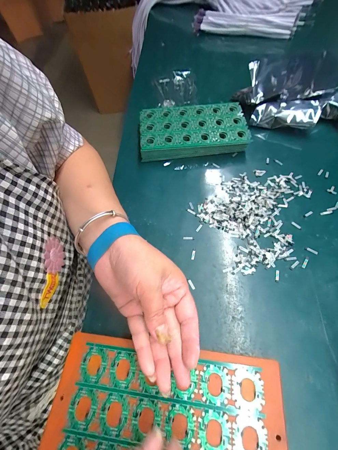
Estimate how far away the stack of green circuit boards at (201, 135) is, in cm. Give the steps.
Edge pixels: (139, 135), (247, 126)
Real span ~ 22.1 cm
Span in pixels = sqrt((247 - 139)**2 + (135 - 126)**2) = 108 px
Focal length ~ 220 px
Depth = focal length * real span / span in pixels = 220 * 22.1 / 108 = 45.0 cm
